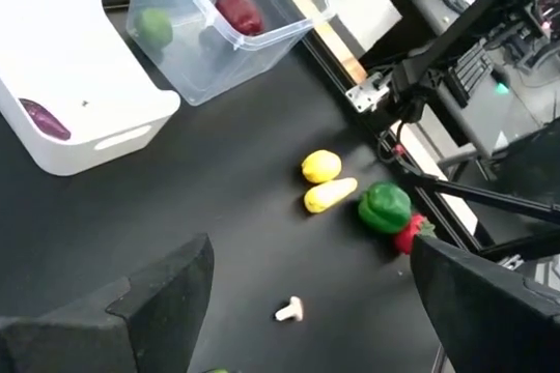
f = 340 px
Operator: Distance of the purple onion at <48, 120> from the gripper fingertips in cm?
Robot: About 34.3 centimetres from the purple onion at <48, 120>.
